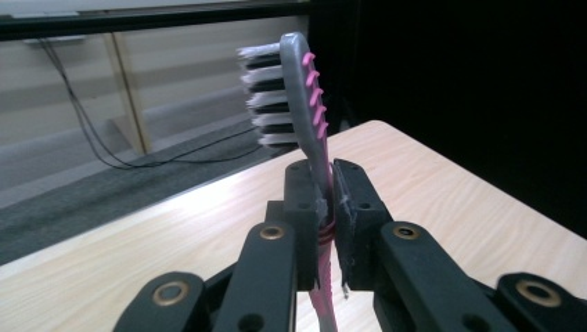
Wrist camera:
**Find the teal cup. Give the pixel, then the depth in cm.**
I don't see the teal cup anywhere in the frame.

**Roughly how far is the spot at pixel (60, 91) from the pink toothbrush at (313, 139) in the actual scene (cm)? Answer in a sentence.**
As the crow flies, the spot at pixel (60, 91) to the pink toothbrush at (313, 139) is 139.9 centimetres.

